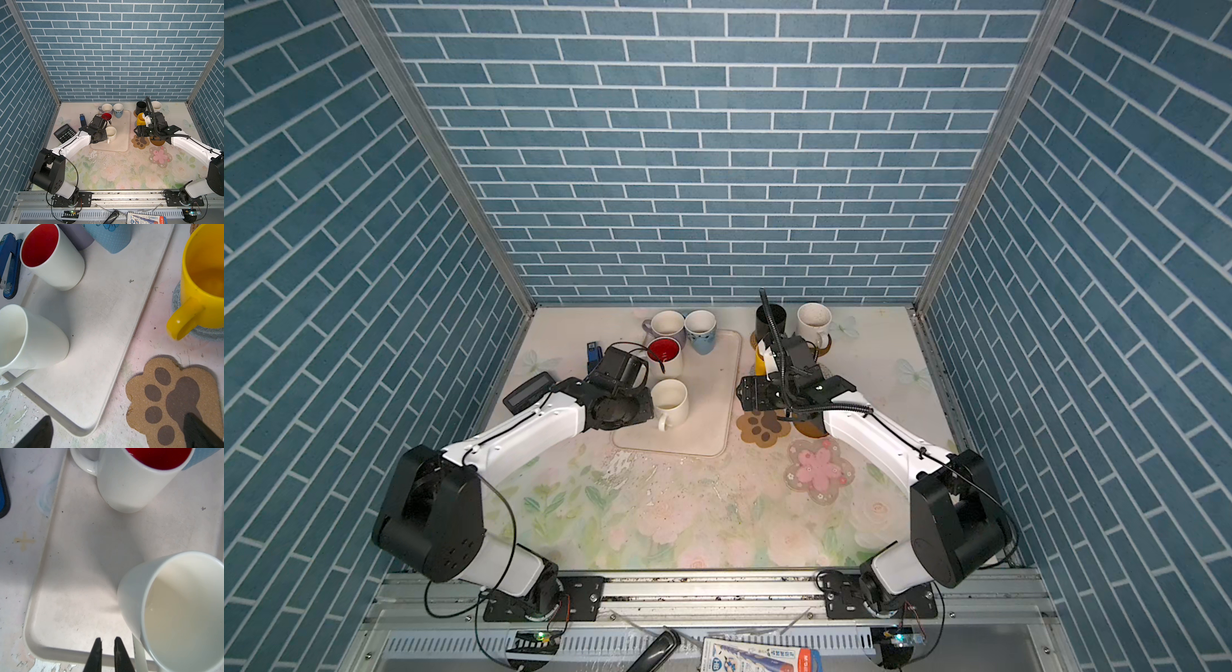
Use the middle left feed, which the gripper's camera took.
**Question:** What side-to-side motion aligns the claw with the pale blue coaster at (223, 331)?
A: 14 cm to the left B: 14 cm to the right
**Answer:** B

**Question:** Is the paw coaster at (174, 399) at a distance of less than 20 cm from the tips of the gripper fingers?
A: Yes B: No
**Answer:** A

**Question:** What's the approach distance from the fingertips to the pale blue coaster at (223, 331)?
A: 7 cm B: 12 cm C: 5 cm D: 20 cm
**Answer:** B

